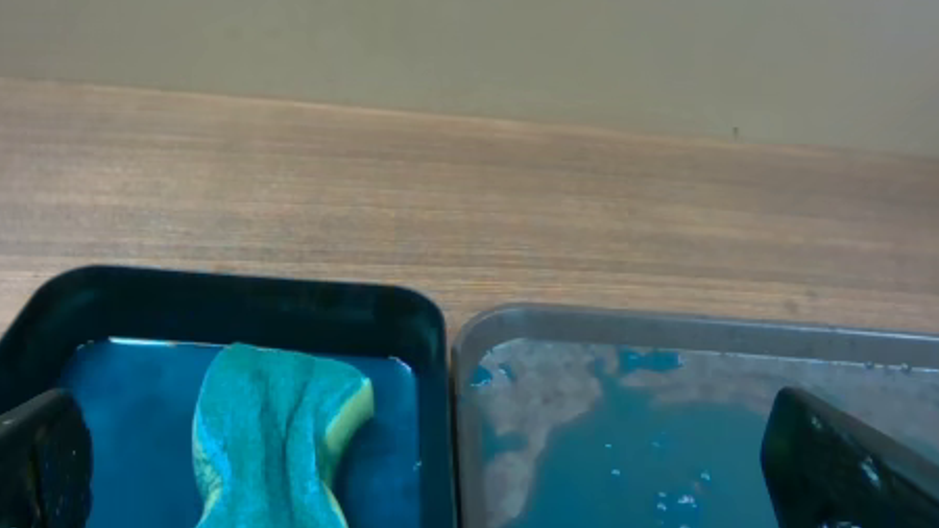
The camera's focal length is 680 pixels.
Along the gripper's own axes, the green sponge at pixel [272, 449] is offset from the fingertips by 0.058 m to the left, 0.129 m down and 0.115 m forward.
